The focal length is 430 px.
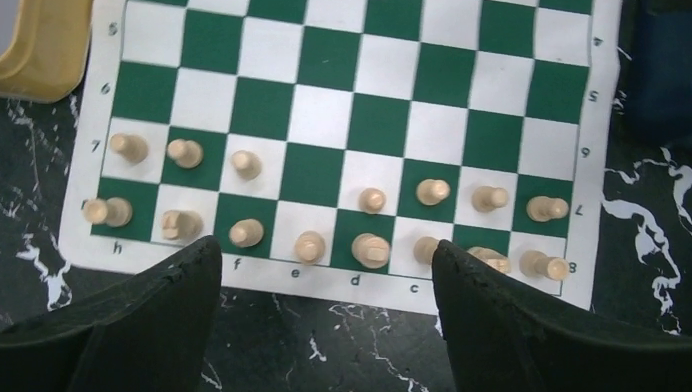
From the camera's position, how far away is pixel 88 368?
0.068 metres

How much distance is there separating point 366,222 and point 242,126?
3.85 inches

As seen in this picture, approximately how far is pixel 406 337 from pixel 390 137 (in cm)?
12.5

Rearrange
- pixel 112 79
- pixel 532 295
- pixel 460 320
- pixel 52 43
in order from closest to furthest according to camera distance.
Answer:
1. pixel 532 295
2. pixel 460 320
3. pixel 52 43
4. pixel 112 79

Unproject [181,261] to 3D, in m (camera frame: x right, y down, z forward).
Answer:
(-0.045, 0.018, 0.116)

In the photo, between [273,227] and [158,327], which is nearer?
[158,327]

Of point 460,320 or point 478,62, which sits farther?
point 478,62

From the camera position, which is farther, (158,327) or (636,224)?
(636,224)

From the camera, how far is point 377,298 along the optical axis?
269mm

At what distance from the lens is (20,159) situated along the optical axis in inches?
10.21

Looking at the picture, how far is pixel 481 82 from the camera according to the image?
27.8 cm

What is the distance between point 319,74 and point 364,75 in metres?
0.028

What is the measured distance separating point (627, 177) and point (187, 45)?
294mm

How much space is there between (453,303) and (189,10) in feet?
0.798

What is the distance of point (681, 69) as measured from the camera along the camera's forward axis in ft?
0.803

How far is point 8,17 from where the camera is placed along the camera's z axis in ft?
0.861

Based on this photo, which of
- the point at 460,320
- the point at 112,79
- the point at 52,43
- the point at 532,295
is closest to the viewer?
the point at 532,295

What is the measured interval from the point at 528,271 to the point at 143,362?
239mm

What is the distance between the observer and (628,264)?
11.09 inches

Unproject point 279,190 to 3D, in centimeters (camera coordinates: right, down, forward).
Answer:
(-4.1, -0.3, 26.8)

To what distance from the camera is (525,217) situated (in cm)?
27.7

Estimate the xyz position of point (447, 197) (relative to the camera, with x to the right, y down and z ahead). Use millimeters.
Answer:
(63, 1, 274)

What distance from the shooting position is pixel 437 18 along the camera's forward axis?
10.96 inches
